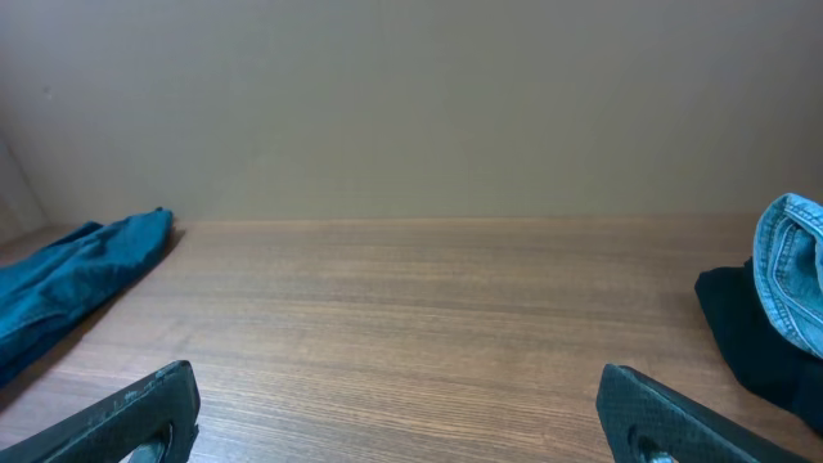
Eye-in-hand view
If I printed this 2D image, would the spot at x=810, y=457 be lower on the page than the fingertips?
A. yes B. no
A.
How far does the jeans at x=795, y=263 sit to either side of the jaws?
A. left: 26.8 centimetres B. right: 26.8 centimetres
B.
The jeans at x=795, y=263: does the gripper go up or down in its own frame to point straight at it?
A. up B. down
B.
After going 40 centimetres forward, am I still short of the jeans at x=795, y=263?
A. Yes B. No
B.
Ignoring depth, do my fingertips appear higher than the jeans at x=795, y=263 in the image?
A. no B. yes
A.
